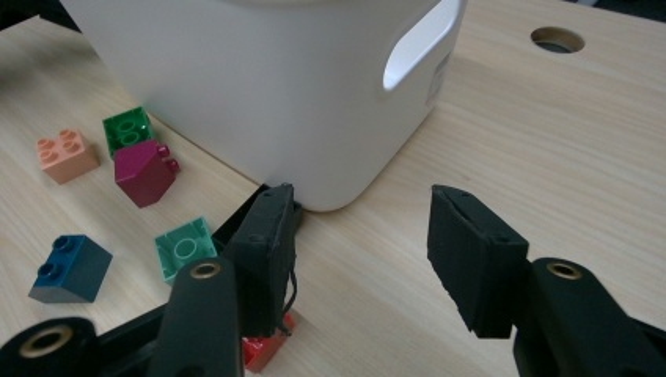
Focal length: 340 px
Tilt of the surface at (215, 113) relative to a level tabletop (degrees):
87°
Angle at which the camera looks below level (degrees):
54°
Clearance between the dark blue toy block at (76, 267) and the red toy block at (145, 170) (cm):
3.7 cm
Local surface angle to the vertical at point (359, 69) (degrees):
4°
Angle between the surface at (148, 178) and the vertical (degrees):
1°
